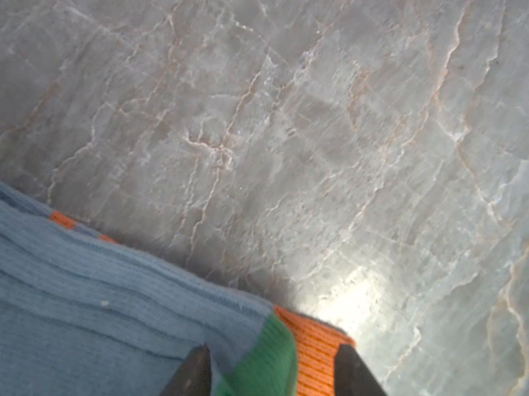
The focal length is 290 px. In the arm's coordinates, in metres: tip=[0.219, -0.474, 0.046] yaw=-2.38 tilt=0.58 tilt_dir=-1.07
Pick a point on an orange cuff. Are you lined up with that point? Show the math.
Orange cuff: pixel (315, 374)
Spot straight below the gripper: (262, 351)
Gap right in the image ≈ 0.021 m
Gap up in the image ≈ -0.010 m
Image right, in the arm's axes = (cos(yaw), sin(yaw)) = (cos(-2.38), sin(-2.38)) = (-0.724, -0.690)
Image up, in the arm's axes = (-sin(yaw), cos(yaw)) = (0.690, -0.724)
Move = gap right × image right + gap up × image up = 0.021 × (-0.724, -0.690) + (-0.010) × (0.690, -0.724) = (-0.022, -0.007) m
Goal = tip + move = (0.219, -0.474) + (-0.022, -0.007) = (0.197, -0.481) m
Length of the move = √((-0.022)² + (-0.007)²) = 0.023 m
Lined up (within 0.02 m)? 0.023 ≥ 0.02, so no
